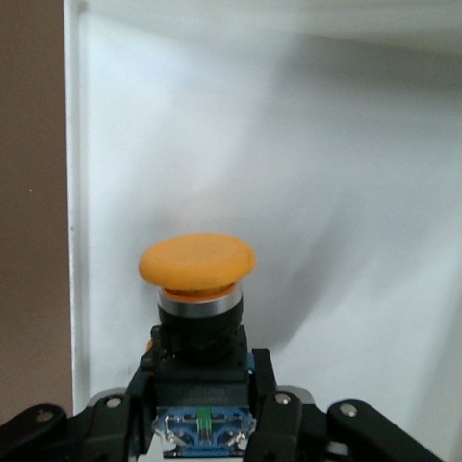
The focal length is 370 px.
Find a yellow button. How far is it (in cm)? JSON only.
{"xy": [195, 265], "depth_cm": 11.5}
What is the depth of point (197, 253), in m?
0.121
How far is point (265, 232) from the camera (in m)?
0.134
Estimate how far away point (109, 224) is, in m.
0.134
